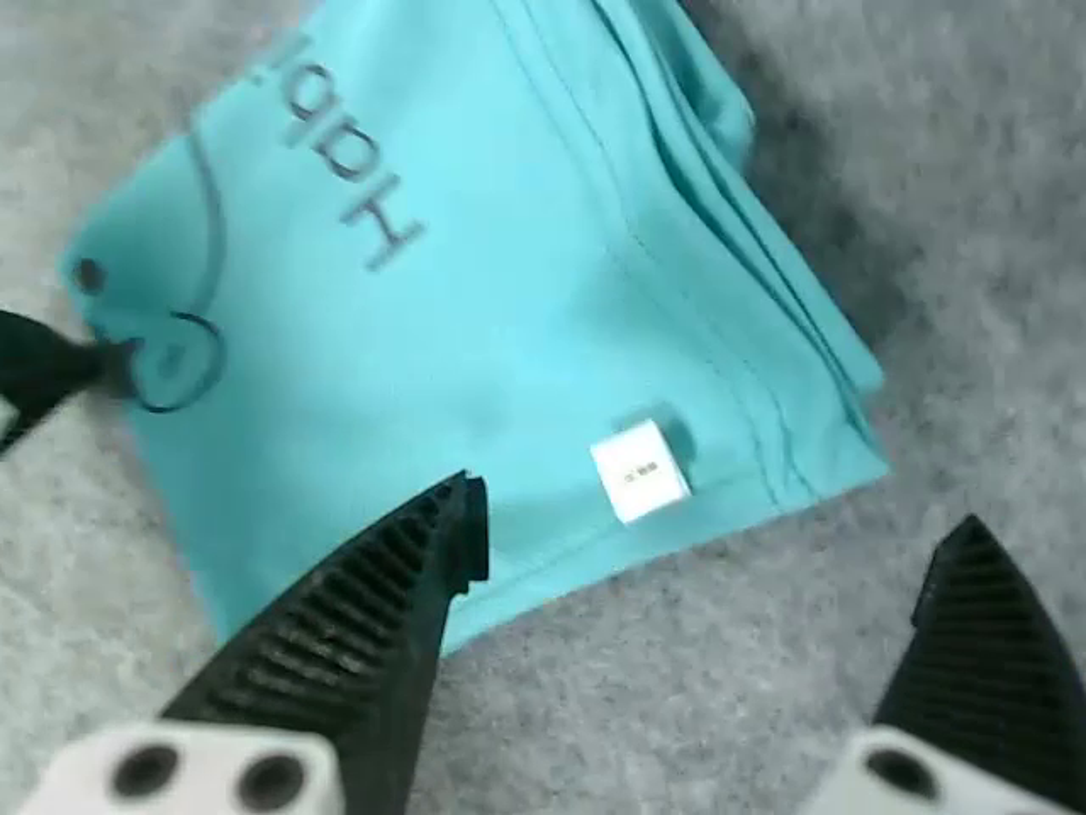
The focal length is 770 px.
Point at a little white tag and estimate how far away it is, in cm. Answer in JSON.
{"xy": [640, 471], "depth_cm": 16.4}
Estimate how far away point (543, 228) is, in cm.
17.4
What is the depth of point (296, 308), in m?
0.202
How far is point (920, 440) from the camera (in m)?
0.159
